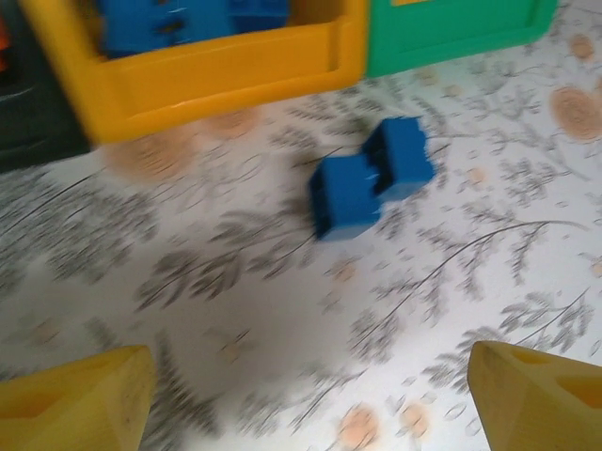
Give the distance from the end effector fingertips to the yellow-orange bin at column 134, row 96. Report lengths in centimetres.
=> The distance from the fingertips to the yellow-orange bin at column 134, row 96 is 11.4 centimetres.
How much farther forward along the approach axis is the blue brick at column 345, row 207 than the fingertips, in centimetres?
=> The gripper's remaining advance to be level with the blue brick at column 345, row 207 is 7.1 centimetres.
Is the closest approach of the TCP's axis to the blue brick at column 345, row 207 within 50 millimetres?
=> Yes.
